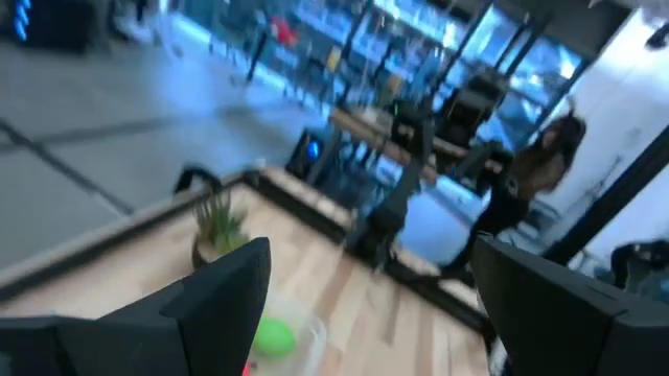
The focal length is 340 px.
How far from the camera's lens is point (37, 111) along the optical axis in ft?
6.953

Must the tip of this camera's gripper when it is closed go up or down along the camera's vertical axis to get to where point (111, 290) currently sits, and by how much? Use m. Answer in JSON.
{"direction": "down", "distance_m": 0.122}

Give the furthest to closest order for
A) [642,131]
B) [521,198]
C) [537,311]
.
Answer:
[642,131], [521,198], [537,311]

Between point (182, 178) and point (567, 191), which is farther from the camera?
point (567, 191)

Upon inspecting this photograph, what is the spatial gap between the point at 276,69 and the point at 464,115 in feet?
15.050

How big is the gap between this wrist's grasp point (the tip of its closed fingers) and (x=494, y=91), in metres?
0.525

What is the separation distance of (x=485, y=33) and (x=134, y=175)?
13.326 ft

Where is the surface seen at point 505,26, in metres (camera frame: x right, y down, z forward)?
(1.981, -1.955, 3.968)

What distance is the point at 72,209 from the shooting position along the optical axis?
64.05 inches

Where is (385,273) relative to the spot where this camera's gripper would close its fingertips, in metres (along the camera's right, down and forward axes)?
(0.112, 0.190, 0.762)

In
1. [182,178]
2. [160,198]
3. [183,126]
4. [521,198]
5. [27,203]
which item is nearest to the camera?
[182,178]

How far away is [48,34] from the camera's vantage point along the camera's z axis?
268.7 centimetres

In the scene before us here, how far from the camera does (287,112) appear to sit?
4643mm

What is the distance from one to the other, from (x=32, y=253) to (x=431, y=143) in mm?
1636

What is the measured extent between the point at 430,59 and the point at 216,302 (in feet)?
15.202

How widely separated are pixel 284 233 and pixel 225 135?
2593 mm

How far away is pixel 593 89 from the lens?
411.1cm

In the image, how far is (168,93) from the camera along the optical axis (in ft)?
10.866

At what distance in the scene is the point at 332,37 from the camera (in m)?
4.370

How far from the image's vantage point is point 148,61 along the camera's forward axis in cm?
377.1

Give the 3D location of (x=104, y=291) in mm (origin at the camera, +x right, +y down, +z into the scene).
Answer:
(-328, 141, 471)

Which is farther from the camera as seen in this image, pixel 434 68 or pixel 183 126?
pixel 434 68

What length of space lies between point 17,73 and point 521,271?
333.7 cm

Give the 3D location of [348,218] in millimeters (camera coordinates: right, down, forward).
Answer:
(32, 80, 1003)

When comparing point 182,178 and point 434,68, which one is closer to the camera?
point 182,178

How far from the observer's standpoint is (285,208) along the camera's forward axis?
2.912ft

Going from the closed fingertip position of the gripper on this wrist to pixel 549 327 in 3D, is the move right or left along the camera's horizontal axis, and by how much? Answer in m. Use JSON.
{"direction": "right", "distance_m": 0.035}
